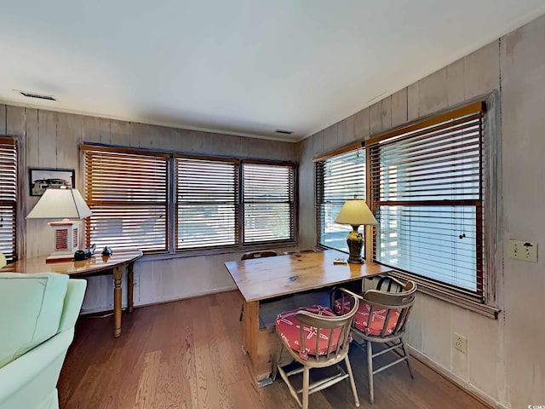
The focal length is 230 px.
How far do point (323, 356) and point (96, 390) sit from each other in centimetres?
170

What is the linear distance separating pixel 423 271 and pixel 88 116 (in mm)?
4068

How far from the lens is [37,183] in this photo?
259 centimetres

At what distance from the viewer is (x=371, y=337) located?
166 centimetres

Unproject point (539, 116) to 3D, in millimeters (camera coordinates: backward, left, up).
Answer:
(-1357, -1594, 526)

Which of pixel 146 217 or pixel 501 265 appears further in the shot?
pixel 146 217

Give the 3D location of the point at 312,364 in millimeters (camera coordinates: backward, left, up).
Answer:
(-1403, -244, -985)

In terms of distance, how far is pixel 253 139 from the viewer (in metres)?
3.70

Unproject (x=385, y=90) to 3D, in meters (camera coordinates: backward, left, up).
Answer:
(-2.23, -1.11, 1.12)

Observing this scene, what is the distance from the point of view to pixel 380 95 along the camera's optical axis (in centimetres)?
231

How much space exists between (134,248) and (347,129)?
316cm

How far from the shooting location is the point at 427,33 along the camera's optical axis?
4.91ft

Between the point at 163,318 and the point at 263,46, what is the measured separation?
301 centimetres

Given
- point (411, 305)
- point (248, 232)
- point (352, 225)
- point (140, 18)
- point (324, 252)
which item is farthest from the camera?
point (248, 232)

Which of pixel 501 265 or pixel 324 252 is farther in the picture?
pixel 324 252

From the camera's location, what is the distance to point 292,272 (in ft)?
6.68

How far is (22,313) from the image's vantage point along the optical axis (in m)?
1.15

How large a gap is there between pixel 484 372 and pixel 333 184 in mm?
2292

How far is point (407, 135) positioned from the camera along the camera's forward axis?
6.98ft

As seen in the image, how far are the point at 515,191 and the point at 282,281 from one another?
5.48ft

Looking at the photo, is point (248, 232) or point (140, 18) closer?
point (140, 18)

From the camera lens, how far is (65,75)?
1973 mm

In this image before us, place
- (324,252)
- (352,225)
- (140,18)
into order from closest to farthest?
(140,18)
(352,225)
(324,252)
